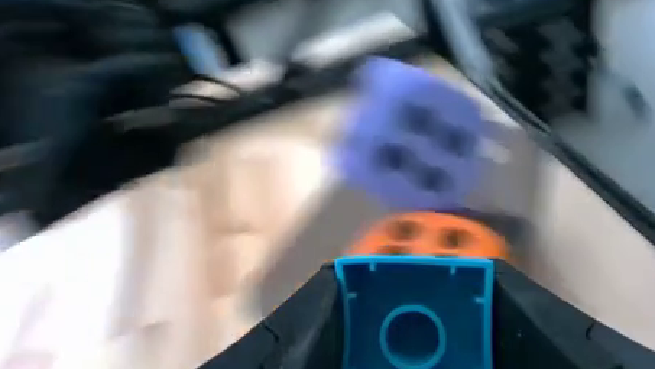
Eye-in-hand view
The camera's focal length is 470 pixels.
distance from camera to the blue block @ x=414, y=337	9.1 centimeters
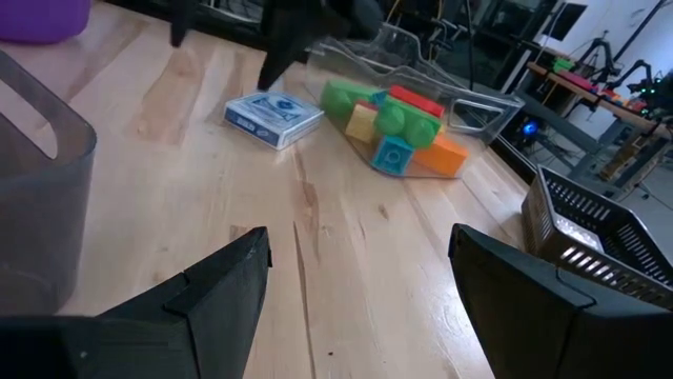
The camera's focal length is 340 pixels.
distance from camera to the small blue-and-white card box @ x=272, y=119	33.0 centimeters
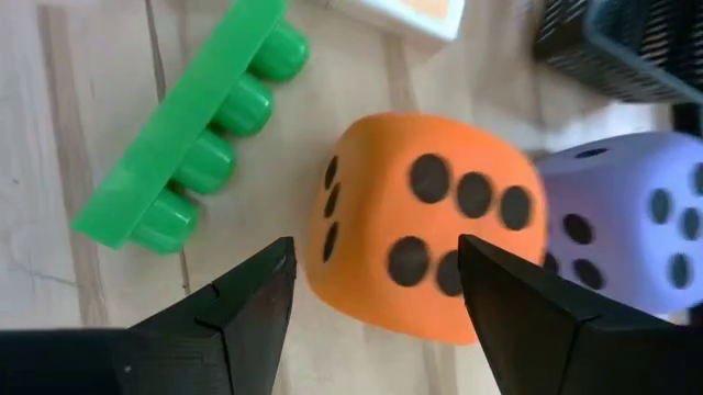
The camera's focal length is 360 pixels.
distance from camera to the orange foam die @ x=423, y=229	12.1 centimeters
